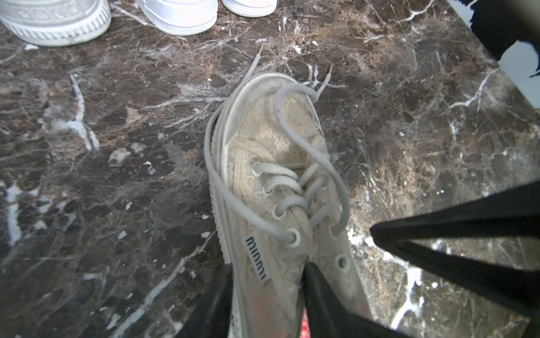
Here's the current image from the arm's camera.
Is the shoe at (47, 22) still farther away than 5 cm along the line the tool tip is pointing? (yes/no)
Yes.
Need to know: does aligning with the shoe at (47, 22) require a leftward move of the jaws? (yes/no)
Yes.
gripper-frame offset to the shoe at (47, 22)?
Left by 17.3 cm; up by 11.4 cm; forward by 12.0 cm.
